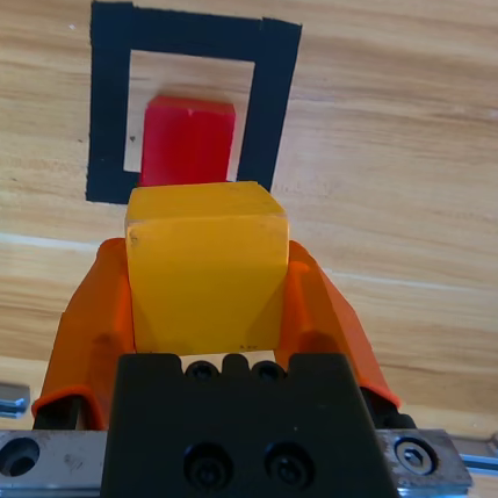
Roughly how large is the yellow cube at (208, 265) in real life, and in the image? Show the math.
Actual size: about 4.8 cm
Edges: (204, 185), (213, 352)
Size in pixels = sqrt((213 - 204)^2 + (352 - 185)^2) = 167 px
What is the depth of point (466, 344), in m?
0.282
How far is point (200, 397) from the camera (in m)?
0.072
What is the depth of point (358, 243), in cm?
26.0
